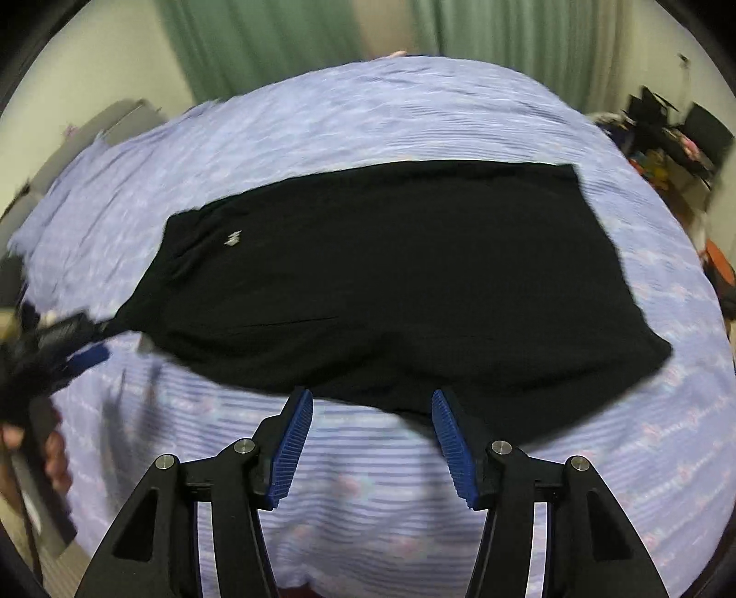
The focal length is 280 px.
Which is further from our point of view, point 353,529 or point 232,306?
point 232,306

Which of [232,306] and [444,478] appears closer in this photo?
[444,478]

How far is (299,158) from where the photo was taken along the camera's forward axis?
36.5 centimetres

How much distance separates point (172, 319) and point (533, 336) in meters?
0.308

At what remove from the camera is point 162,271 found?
0.255 metres

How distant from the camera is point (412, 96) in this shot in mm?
469

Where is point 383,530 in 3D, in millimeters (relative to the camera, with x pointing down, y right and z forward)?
(141, 9, 146)

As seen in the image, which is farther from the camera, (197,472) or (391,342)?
(391,342)

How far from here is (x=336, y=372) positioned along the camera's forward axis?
0.626ft

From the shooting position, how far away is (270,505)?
2.40 inches

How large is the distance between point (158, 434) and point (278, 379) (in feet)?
0.479

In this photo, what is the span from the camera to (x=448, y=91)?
480 millimetres

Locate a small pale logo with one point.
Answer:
(232, 239)

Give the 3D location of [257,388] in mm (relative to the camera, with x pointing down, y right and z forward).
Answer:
(57, -87, 202)

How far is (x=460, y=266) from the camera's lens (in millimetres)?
216

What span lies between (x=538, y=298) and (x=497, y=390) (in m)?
0.083

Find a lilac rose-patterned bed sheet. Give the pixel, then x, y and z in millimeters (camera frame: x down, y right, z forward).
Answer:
(368, 506), at (125, -2, 156)

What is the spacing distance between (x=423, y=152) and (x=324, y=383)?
1.050ft

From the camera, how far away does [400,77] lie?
1.950 feet
